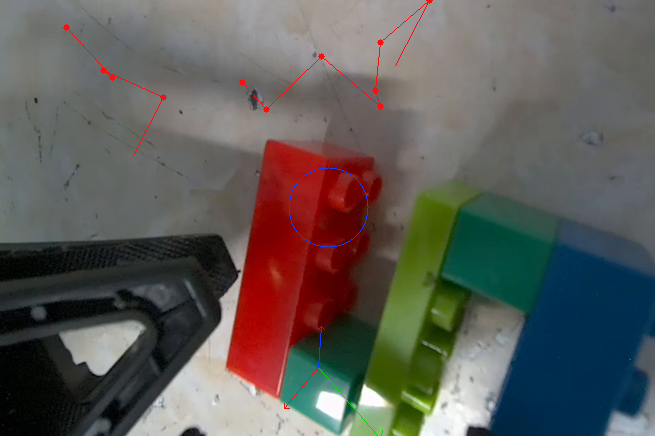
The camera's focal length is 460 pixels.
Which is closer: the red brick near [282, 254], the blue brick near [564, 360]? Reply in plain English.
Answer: Between the red brick near [282, 254] and the blue brick near [564, 360], the one more in the foreground is the blue brick.
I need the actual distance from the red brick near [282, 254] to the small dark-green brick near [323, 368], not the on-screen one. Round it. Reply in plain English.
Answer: The small dark-green brick near [323, 368] lies at a distance from the red brick near [282, 254] of about 1 inch.
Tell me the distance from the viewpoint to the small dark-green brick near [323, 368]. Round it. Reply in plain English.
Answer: The camera depth at the small dark-green brick near [323, 368] is 5 inches.
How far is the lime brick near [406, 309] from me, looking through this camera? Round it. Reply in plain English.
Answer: From the viewpoint of this photo, the lime brick near [406, 309] is 4 inches away.
